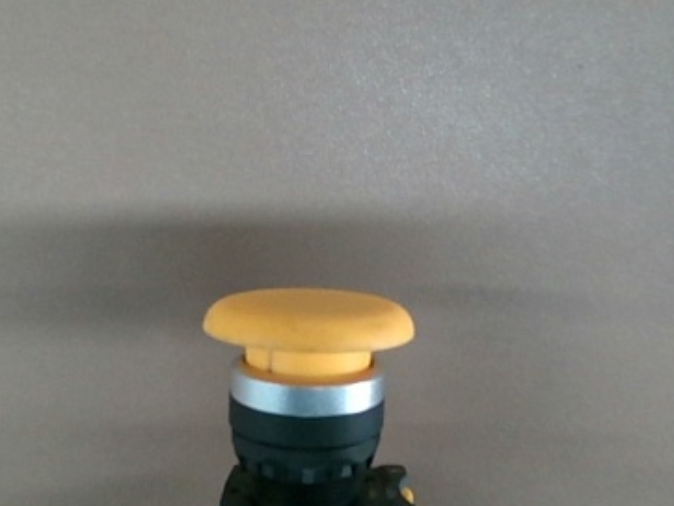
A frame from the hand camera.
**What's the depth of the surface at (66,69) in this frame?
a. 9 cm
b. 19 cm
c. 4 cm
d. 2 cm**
b

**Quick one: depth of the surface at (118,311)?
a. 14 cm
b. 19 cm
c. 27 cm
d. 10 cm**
b

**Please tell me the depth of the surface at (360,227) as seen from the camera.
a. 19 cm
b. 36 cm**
a

